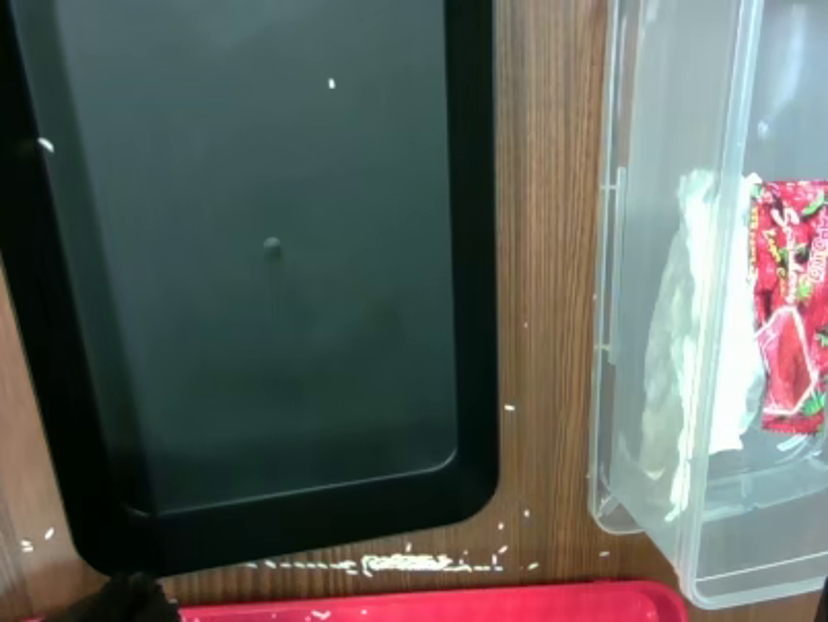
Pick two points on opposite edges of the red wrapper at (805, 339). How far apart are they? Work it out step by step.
True span ≈ 12.9 cm
Opposite edges: (805, 182), (805, 433)
Apparent span = 433 - 182 = 251 px
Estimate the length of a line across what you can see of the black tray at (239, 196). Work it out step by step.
True span ≈ 20.6 cm
Opposite edges: (10, 287), (496, 282)
Apparent span = sqrt((496 - 10)^2 + (287 - 282)^2) = 486 px
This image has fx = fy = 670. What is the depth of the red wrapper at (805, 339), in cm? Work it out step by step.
Distance from the camera = focal length * true span / apparent span = 670 * 12.9 / 251 = 34.4 cm
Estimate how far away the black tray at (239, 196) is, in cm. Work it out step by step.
Distance from the camera = focal length * true span / apparent span = 670 * 20.6 / 486 = 28.4 cm
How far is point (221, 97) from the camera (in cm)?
27.3
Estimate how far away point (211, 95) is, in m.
0.272
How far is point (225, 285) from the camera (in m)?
0.296
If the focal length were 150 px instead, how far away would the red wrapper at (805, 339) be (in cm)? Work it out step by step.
Distance from the camera = focal length * true span / apparent span = 150 * 12.9 / 251 = 7.7 cm
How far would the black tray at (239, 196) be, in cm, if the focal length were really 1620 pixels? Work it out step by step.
Distance from the camera = focal length * true span / apparent span = 1620 * 20.6 / 486 = 68.7 cm
